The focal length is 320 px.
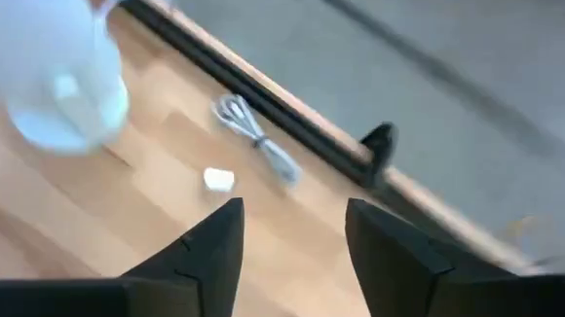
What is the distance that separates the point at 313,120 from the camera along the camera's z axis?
1.107 ft

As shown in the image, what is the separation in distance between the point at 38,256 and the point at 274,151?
225 mm

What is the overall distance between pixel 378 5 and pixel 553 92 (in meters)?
0.996

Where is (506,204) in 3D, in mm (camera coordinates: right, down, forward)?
(953, 198, 1374)

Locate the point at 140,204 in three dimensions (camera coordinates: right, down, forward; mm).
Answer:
(-132, 43, 289)

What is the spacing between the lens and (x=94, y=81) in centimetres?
22.8

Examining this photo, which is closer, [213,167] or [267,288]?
[267,288]

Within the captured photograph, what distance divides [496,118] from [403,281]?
1766mm

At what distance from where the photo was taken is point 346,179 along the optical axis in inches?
13.28

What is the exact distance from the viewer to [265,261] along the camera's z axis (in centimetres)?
29.5

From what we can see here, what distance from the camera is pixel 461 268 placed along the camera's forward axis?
0.208 ft

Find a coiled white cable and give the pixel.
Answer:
(256, 134)

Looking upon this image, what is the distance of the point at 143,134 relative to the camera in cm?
31.1

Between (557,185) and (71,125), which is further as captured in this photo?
(557,185)

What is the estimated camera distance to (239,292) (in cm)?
28.2

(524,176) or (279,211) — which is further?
(524,176)

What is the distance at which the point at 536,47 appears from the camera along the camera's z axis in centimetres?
172.8

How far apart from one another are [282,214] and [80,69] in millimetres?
206
